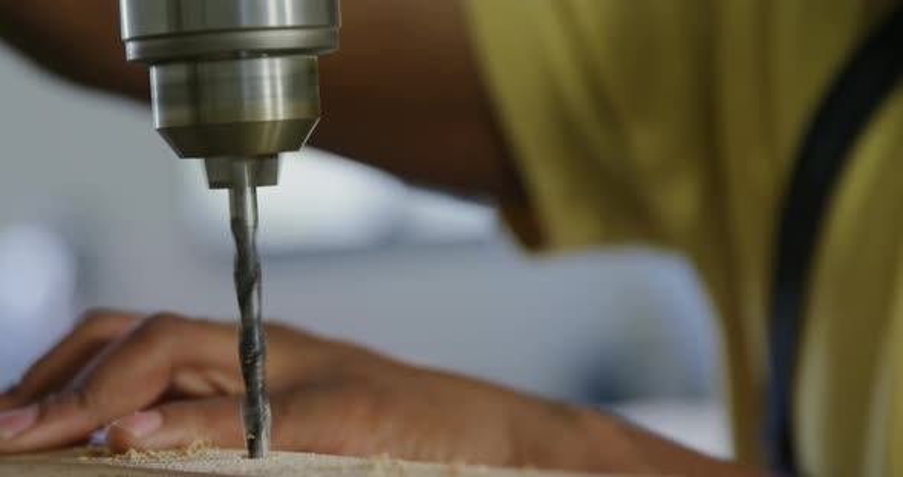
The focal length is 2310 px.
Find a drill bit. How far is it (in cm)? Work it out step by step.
Pixel: (248, 309)
Edges: (242, 159), (257, 456)
Span in the image = √((257 - 242)² + (456 - 159)²) = 297 px
Real span ≈ 8.0 cm
Depth = focal length × real span / span in the image = 2310 × 8.0 / 297 = 62.2 cm
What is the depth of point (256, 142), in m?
0.582
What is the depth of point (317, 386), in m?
0.753
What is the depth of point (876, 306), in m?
0.914
